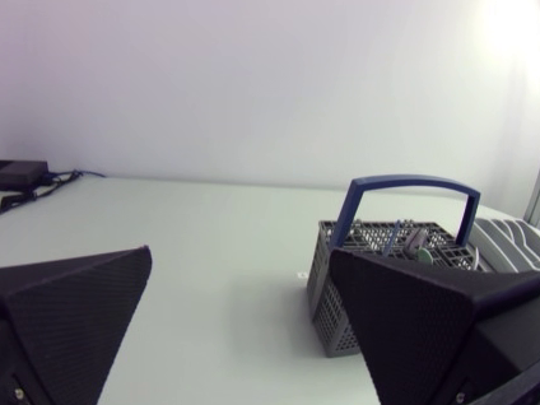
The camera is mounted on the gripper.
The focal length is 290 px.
- how much further is the surface at <142, 181> than the surface at <166, 344> from the cam
Roughly is fine.
- 43 centimetres.
- Find the depth of the surface at <469, 117>. Roughly is fine.
- 81 centimetres.
- Give me the range from the camera to the surface at <175, 80>. Roughly is fine.
- 66 centimetres.
